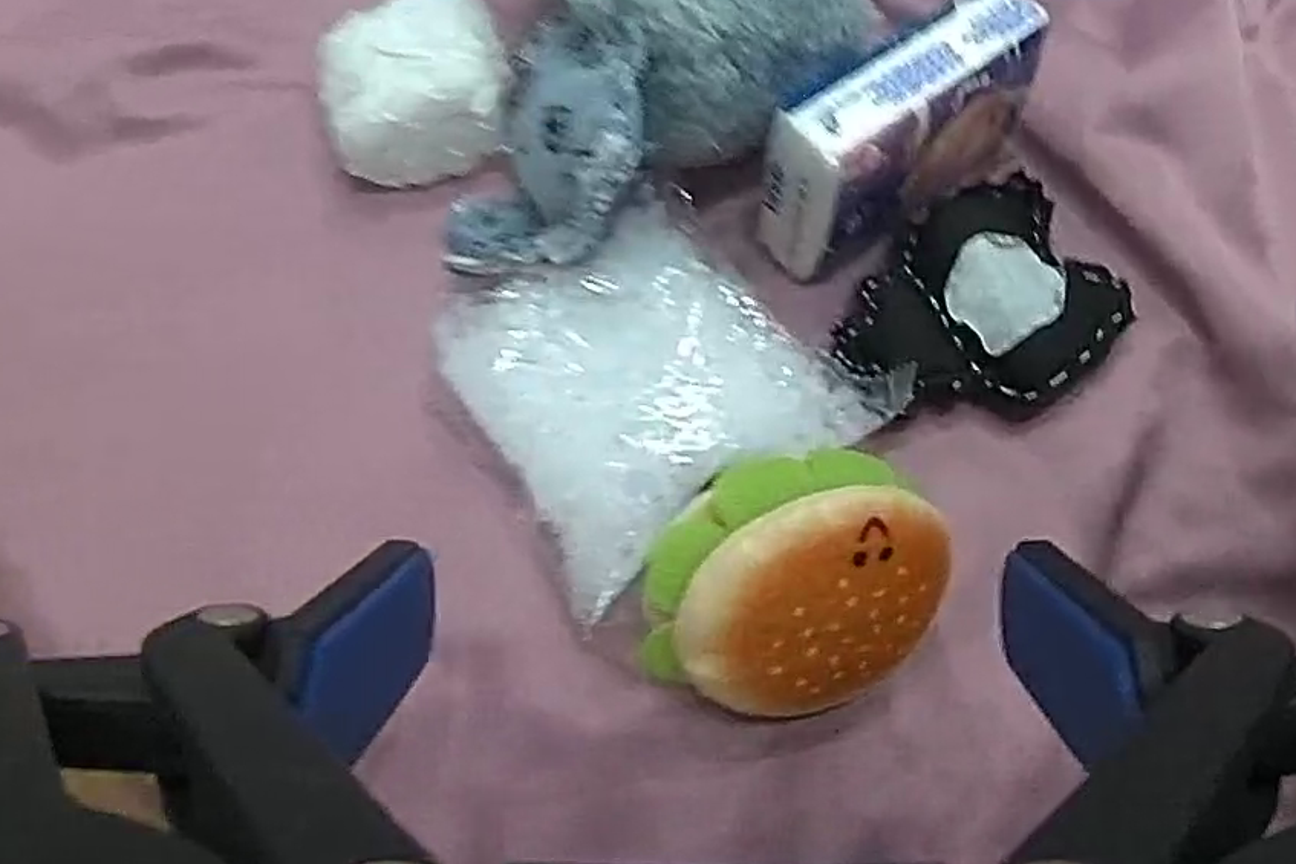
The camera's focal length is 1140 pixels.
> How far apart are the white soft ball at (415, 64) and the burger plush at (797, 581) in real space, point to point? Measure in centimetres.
It's about 14 centimetres.
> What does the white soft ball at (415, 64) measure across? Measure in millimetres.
Maybe 44 millimetres.
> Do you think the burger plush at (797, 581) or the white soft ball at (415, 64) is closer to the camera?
Going with the burger plush.
